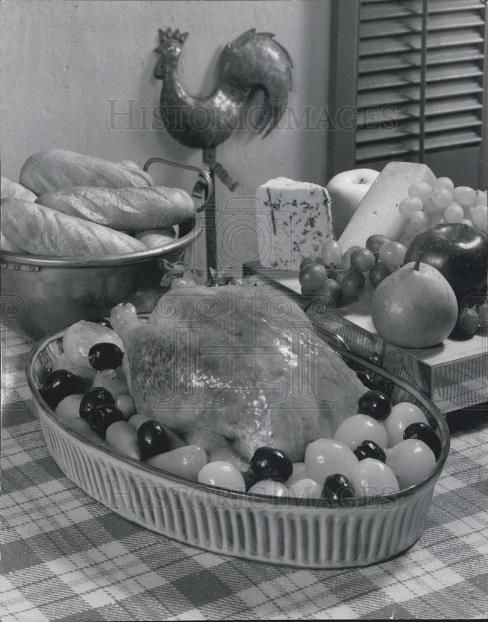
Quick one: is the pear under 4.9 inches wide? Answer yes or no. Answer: yes
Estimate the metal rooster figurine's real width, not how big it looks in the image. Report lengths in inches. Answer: 7.0 inches
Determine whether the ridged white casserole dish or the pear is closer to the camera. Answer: the ridged white casserole dish
